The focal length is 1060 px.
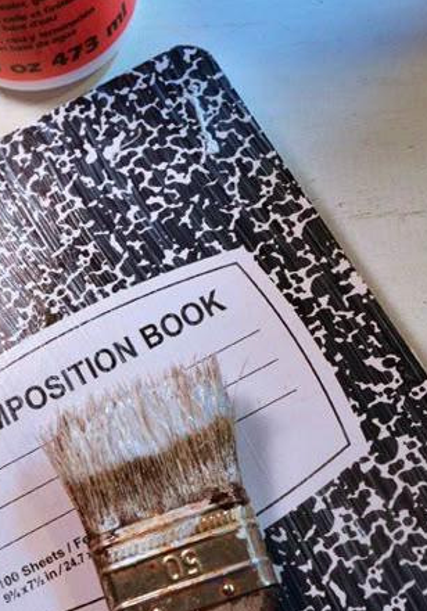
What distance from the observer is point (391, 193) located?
0.45 meters

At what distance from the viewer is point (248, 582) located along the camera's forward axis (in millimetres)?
347

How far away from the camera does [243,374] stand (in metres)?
0.41

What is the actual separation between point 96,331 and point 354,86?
16 cm

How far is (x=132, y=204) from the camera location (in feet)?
1.45

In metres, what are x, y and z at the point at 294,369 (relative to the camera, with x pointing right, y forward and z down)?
(0.03, 0.41, 0.03)

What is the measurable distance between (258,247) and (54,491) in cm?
13

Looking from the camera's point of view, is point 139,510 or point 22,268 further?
point 22,268

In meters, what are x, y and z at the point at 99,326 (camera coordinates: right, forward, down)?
(-0.05, 0.42, 0.01)

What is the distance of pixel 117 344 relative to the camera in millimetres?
420

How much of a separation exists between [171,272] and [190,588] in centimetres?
14

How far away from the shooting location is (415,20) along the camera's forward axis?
49cm

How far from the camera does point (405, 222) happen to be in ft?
1.47

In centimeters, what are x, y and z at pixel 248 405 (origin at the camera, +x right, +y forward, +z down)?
(1, 41, 4)

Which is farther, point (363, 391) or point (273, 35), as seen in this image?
point (273, 35)

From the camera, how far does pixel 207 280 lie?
0.43m

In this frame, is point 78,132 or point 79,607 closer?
point 79,607

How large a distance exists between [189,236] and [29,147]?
0.27ft

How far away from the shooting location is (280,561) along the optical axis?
39 cm

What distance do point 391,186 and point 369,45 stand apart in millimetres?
72

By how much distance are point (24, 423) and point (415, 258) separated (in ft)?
0.57
